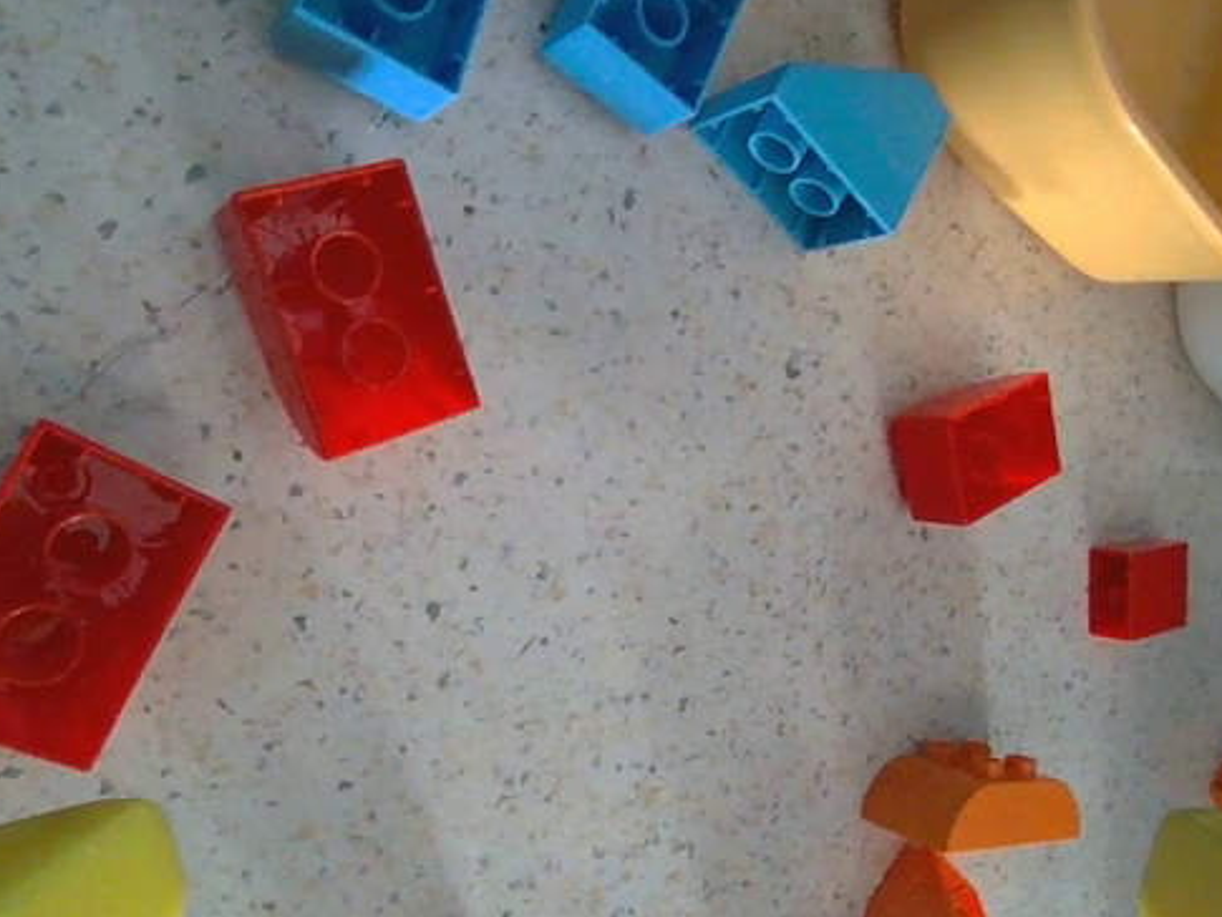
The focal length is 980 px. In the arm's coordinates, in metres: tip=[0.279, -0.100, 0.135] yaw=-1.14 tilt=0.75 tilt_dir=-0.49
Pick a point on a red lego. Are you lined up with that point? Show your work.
Red lego: at (26, 653)
Spot straight below the gripper: (291, 641)
Offset right in the picture ~ -0.046 m
Offset up in the picture ~ 0.006 m
Picture right, in the arm's axes = (cos(yaw), sin(yaw)) = (cos(-1.14), sin(-1.14)) = (0.418, -0.909)
Picture up, in the arm's axes = (-sin(yaw), cos(yaw)) = (0.909, 0.418)
Move = offset right * picture right + offset up * picture up = -0.046 * (0.418, -0.909) + 0.006 * (0.909, 0.418) = (-0.014, 0.044) m
Goal = tip + move = (0.279, -0.100) + (-0.014, 0.044) = (0.265, -0.056) m
Distance to move = sqrt((-0.014)**2 + 0.044**2) = 0.046 m
Lined up (within 0.02 m)? 0.046 >= 0.02, so no
